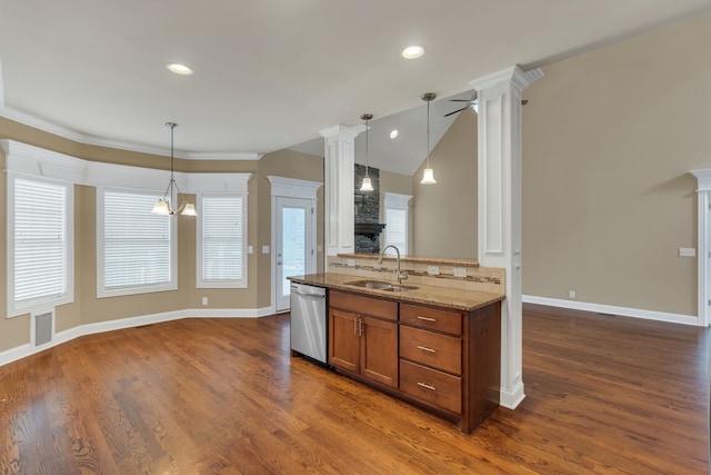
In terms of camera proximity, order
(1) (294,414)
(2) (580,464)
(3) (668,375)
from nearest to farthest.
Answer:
(2) (580,464) < (1) (294,414) < (3) (668,375)

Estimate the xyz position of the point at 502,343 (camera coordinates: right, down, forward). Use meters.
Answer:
(1.17, 0.84, 2.75)

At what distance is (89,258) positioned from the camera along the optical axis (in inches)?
183

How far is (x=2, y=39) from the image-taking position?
88.0 inches

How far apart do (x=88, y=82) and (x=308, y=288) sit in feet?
8.63

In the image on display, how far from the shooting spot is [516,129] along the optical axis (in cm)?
279

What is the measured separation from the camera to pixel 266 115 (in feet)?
12.2

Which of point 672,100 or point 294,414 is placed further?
point 672,100

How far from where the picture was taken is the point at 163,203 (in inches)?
152

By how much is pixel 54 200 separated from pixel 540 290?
761cm

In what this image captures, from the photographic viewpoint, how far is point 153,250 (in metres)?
5.24

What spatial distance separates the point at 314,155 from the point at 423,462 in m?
5.17

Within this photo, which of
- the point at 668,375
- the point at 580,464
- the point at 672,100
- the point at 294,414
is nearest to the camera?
the point at 580,464

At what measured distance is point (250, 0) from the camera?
1.86 meters

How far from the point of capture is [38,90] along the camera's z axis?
10.0 feet

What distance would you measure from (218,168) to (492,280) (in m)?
4.56

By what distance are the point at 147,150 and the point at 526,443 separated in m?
5.70

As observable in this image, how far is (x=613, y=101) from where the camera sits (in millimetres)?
5539

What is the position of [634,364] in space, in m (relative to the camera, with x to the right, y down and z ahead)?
(2.91, 1.32, 3.62)

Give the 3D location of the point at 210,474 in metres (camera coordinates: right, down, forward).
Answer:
(-0.84, 1.37, 2.01)

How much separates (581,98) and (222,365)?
6.71m

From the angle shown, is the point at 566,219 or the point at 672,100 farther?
the point at 566,219

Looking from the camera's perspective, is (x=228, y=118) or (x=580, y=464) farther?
(x=228, y=118)
